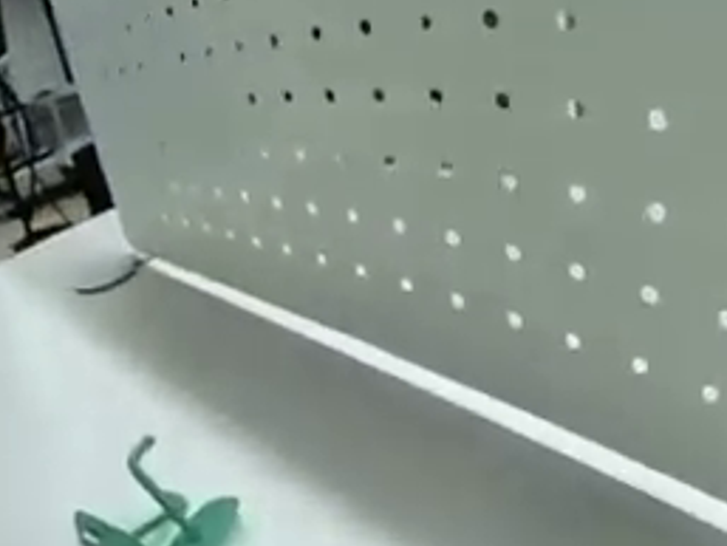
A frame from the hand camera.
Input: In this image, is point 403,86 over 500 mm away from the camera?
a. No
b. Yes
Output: a
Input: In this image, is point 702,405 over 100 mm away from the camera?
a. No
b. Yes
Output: b
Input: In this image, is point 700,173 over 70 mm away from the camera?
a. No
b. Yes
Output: b
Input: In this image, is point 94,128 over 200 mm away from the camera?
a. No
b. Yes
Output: b
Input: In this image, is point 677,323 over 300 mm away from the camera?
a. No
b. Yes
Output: a
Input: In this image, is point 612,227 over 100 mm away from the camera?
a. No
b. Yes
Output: b
